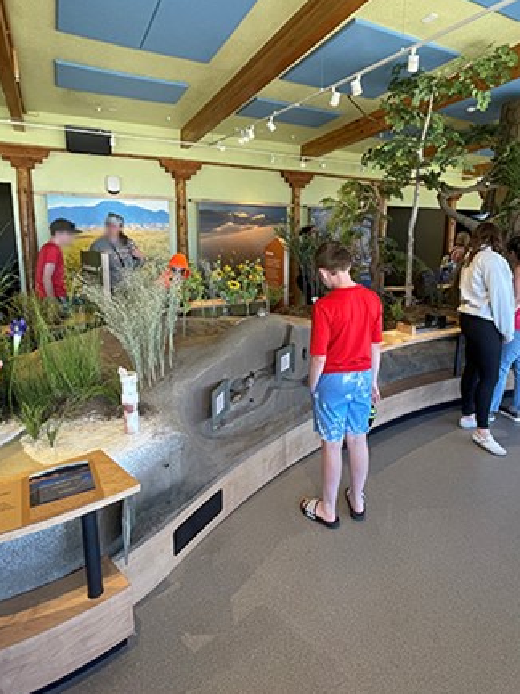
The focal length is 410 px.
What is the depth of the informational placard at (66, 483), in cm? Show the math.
Endpoints: (29, 491), (93, 473)
True size: about 21.1 cm
Size in the image = sqrt((93 - 29)^2 + (491 - 473)^2) = 66 px
Distance from the camera = focal length * true size / size in the image = 410 * 21.1 / 66 = 131.1 cm
